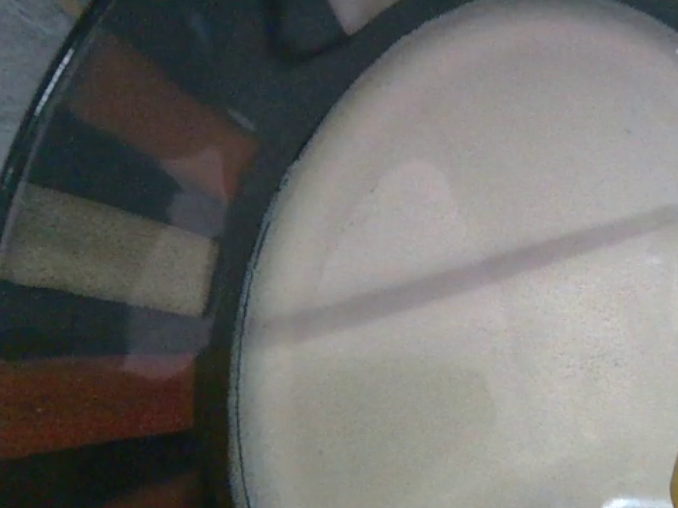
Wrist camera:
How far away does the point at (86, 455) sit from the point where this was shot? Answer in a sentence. The photo places the point at (86, 455) at a depth of 3.5 inches.
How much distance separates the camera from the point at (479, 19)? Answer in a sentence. In camera coordinates, the point at (479, 19) has a depth of 4.4 inches.
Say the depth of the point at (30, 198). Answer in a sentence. The estimated depth of the point at (30, 198) from the camera is 3.2 inches.
